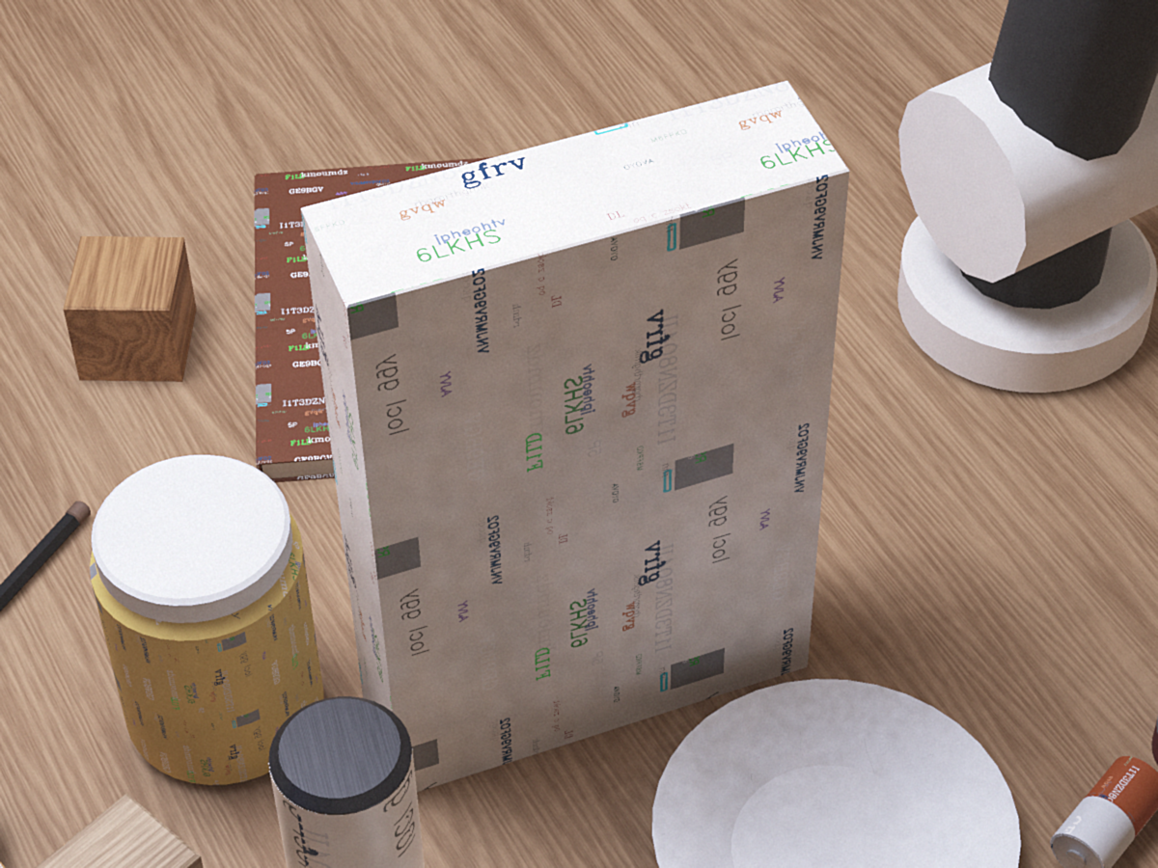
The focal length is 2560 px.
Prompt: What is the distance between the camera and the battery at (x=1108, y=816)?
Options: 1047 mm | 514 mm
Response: 1047 mm

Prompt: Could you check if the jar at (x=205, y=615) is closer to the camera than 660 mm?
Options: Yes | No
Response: No

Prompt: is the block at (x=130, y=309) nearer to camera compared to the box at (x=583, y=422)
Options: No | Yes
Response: No

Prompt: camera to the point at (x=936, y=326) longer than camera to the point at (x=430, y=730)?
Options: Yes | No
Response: Yes

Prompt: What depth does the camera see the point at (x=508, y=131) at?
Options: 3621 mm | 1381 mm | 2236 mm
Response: 1381 mm

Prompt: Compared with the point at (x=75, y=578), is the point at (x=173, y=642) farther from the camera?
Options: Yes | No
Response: No

